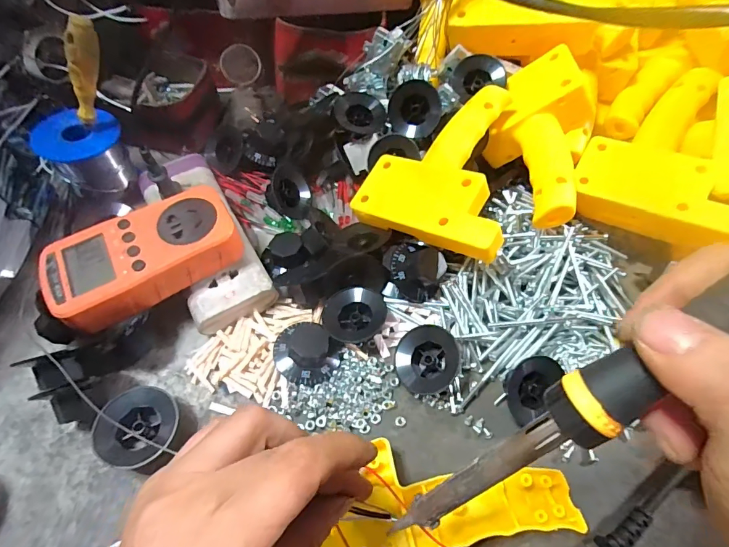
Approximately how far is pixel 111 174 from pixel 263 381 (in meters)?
0.242

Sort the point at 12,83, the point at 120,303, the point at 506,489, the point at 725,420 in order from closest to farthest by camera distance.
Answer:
1. the point at 725,420
2. the point at 506,489
3. the point at 120,303
4. the point at 12,83

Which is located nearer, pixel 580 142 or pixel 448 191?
pixel 448 191

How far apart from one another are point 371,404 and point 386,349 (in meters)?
0.045

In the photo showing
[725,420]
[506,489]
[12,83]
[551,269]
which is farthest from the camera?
[12,83]

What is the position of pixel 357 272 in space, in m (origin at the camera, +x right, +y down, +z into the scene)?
(-0.006, 0.000, 0.325)

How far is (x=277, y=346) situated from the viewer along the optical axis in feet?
0.989

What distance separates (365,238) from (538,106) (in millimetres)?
189

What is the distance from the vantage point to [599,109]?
16.19 inches

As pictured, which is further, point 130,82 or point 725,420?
point 130,82

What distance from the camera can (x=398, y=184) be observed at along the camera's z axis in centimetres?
33.6

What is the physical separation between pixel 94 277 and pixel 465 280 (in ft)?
0.882

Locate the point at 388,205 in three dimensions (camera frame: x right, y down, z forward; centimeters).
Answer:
(1.9, -5.4, 33.0)

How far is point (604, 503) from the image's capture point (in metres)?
0.269

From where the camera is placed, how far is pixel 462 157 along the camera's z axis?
1.118 feet

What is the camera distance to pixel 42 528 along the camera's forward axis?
241 mm

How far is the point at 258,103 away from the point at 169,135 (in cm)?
10.4

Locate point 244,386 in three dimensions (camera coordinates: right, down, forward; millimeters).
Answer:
(-86, 81, 291)

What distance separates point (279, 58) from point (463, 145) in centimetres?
25.0

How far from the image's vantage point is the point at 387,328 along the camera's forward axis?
12.65 inches

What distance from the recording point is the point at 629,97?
15.86 inches

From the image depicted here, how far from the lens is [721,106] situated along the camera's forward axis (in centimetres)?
35.3

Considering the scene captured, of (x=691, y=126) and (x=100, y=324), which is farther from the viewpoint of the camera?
(x=691, y=126)
